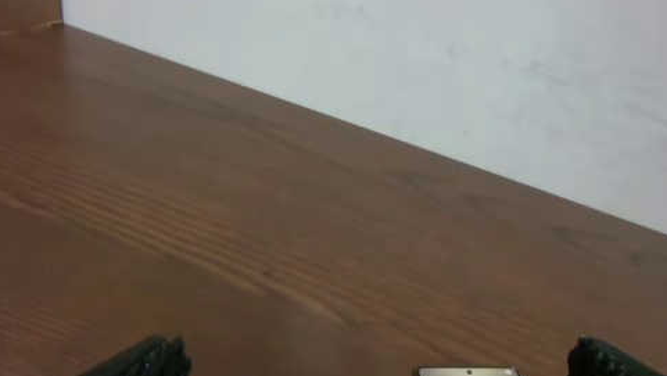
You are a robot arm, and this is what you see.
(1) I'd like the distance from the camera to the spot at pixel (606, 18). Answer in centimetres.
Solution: 48.8 cm
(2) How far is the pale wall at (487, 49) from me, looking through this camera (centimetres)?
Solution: 53.7 cm
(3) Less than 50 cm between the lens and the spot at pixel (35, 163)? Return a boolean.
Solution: True
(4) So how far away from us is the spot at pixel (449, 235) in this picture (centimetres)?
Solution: 44.7 cm
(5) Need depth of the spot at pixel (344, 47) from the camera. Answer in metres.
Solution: 0.583 m
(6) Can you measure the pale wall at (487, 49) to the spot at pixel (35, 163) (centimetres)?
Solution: 47.9 cm
